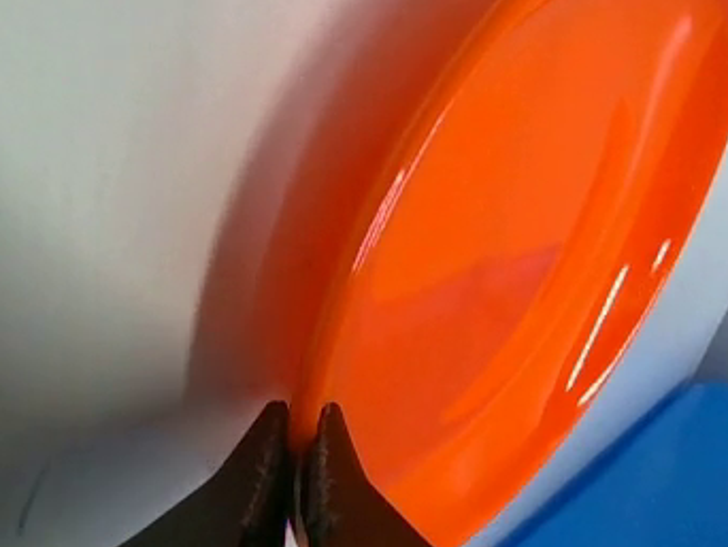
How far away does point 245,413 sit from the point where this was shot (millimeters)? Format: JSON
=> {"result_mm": 153}
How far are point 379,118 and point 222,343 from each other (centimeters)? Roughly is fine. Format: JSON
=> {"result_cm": 5}
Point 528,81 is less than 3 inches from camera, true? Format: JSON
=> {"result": false}
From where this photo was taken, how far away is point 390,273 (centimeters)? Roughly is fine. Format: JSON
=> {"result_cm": 16}
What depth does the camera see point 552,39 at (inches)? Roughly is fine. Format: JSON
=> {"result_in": 7}
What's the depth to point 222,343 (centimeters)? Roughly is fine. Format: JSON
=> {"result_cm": 14}
